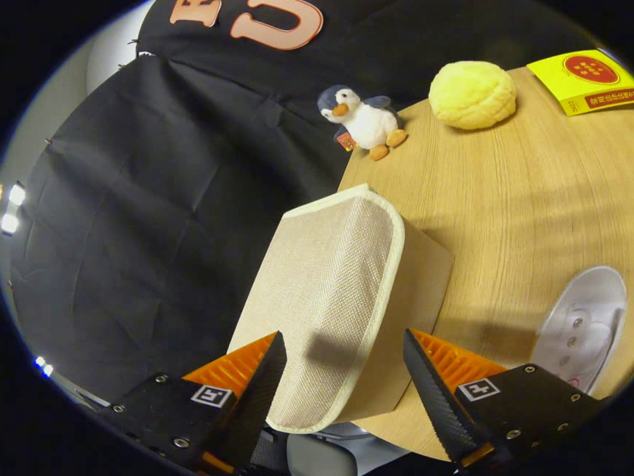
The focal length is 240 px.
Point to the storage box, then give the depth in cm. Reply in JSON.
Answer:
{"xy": [340, 294], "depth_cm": 17.6}

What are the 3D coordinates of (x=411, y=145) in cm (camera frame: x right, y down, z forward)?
(20.2, -23.3, 46.3)

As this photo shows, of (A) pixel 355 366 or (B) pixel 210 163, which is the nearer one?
(A) pixel 355 366

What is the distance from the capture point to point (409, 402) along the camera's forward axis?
22.7 centimetres

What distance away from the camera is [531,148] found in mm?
226

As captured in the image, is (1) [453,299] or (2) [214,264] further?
(2) [214,264]

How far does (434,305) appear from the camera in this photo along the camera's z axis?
24.9cm

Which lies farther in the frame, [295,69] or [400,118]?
[295,69]

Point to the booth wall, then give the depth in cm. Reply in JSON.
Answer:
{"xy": [156, 184], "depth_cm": 71.1}

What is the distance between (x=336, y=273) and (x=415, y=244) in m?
0.098

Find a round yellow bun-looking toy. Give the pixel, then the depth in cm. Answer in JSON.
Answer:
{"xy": [471, 93], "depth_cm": 24.6}

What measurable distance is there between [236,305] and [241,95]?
0.938 meters

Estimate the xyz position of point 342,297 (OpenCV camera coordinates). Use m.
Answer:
(0.018, 0.052, 0.176)

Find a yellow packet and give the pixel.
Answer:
(585,80)

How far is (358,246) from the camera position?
0.189 meters

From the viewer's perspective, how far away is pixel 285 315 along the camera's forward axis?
0.213 meters

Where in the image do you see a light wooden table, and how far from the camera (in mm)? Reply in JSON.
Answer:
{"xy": [524, 198], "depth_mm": 228}

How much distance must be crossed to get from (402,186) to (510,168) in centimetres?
22.2

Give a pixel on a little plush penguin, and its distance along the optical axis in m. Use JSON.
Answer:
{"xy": [362, 118], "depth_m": 0.467}

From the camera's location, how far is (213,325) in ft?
2.632

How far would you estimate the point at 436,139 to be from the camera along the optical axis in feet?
1.337

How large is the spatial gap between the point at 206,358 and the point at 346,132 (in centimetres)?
100.6

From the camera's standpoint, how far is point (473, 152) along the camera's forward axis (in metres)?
0.322
